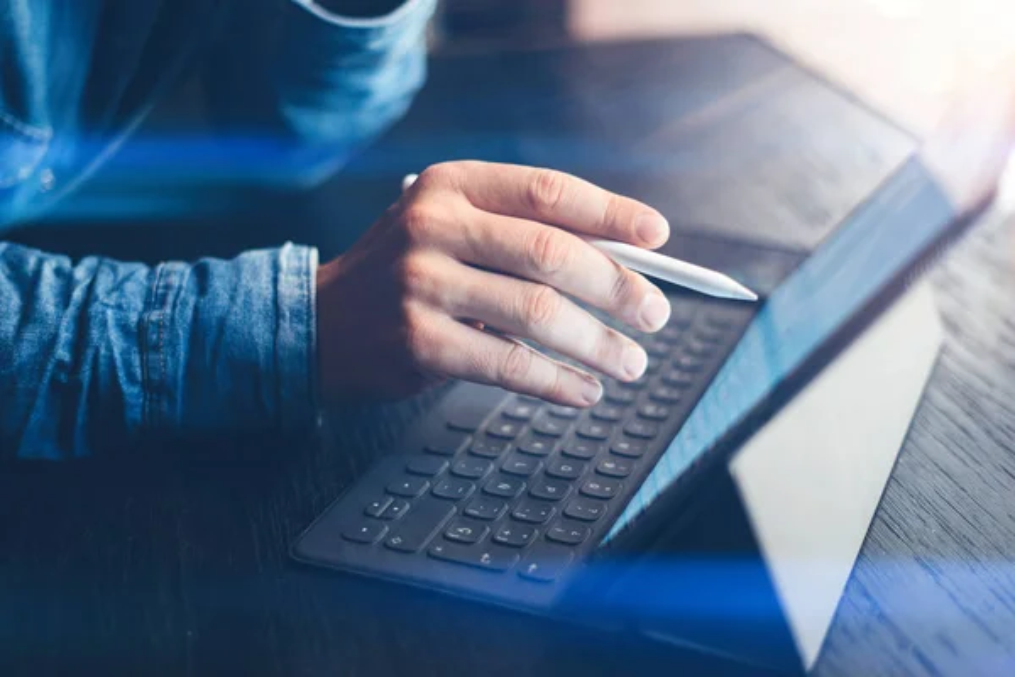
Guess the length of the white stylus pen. Approximately 15.0 cm.
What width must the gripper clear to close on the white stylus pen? Approximately 0.9 cm.
